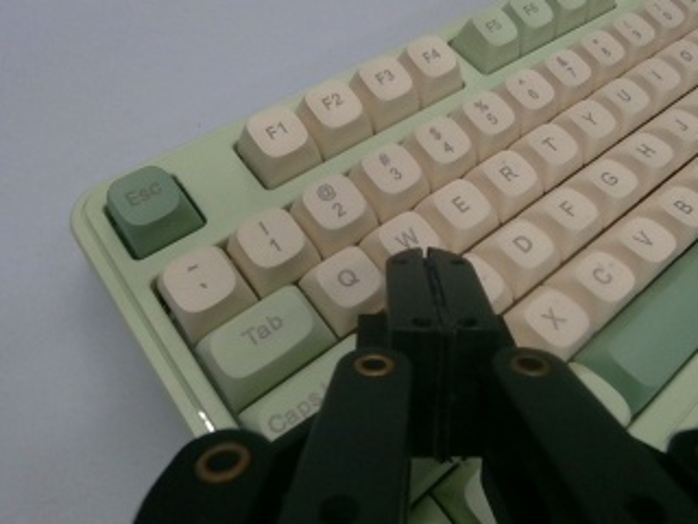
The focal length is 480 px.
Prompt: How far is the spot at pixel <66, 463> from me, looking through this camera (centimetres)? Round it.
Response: Maybe 12 centimetres.

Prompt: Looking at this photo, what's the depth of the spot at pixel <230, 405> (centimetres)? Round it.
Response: Around 11 centimetres.

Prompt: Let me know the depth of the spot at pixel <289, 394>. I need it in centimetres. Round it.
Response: Roughly 10 centimetres from the viewpoint.

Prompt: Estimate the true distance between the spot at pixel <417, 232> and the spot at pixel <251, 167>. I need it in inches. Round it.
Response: Around 2 inches.

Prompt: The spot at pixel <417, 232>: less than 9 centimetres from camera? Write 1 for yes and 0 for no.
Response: 0

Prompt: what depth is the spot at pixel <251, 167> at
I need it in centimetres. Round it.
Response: 14 centimetres, roughly.

